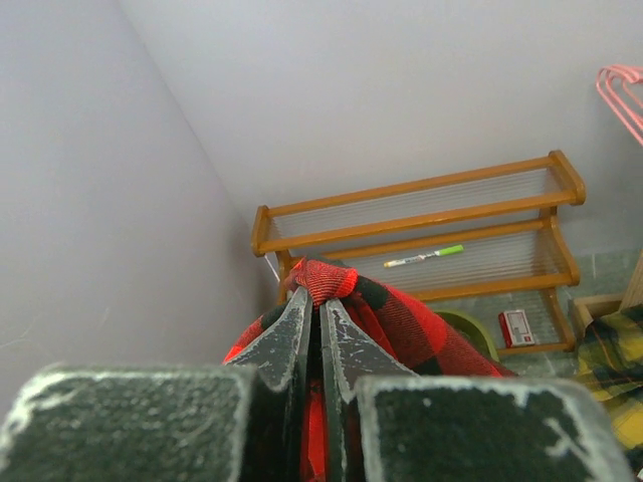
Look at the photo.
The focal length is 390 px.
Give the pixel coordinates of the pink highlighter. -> I can't answer that: there isn't a pink highlighter in the photo.
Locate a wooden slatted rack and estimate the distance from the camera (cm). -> (x=432, y=216), 58.9 centimetres
